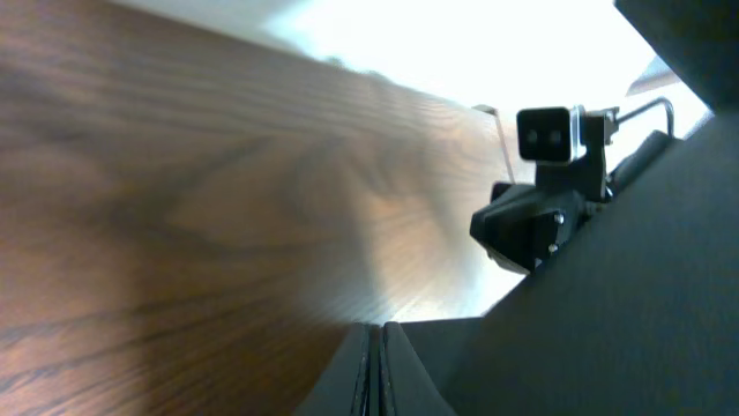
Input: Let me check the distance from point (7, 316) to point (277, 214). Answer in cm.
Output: 13.6 cm
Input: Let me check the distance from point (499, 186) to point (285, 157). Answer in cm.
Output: 17.4 cm
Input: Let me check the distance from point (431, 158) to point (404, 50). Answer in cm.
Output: 14.3 cm
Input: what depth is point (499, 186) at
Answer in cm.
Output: Roughly 31.0 cm from the viewpoint.
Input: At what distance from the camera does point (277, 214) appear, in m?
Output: 0.241 m.
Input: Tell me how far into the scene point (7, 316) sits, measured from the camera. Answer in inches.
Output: I'd say 4.9 in.
